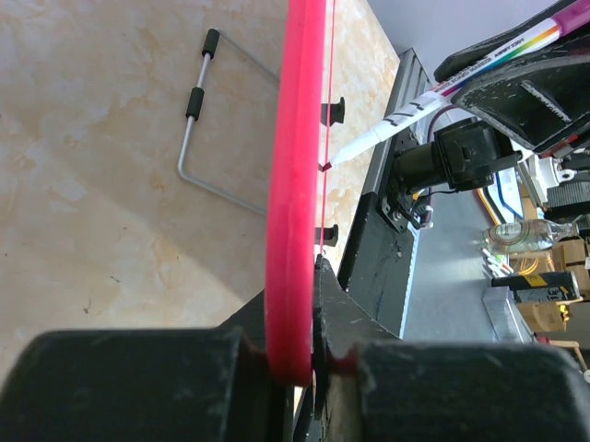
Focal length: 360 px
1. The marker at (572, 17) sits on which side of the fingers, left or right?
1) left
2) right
2)
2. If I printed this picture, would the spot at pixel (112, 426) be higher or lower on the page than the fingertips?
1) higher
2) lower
2)
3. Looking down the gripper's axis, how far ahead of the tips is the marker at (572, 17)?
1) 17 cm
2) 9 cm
2)
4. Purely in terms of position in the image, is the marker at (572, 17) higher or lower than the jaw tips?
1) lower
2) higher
2)
